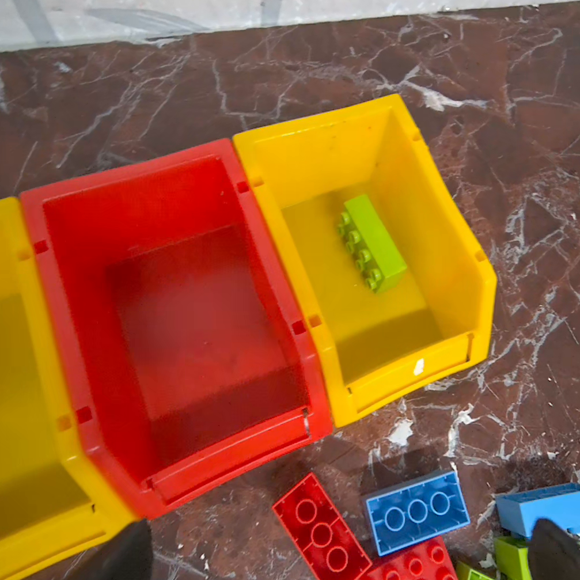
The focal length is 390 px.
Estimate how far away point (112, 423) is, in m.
0.20
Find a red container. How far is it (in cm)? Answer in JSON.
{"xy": [189, 359], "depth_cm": 27.6}
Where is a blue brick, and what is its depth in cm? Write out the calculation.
Position in the image: (416, 510)
Endpoints: (371, 526), (462, 495)
Apparent size = √((462 − 371)² + (526 − 495)²) = 96 px
Actual size ≈ 6.5 cm
Depth = focal length × actual size / apparent size = 390 × 6.5 / 96 = 26.4 cm
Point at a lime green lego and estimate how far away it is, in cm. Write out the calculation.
Position in the image: (382, 265)
Endpoints: (345, 202), (393, 286)
Apparent size = √((393 − 345)² + (286 − 202)²) = 97 px
Actual size ≈ 6.9 cm
Depth = focal length × actual size / apparent size = 390 × 6.9 / 97 = 27.7 cm
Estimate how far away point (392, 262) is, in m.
0.28
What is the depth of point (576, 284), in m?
0.34
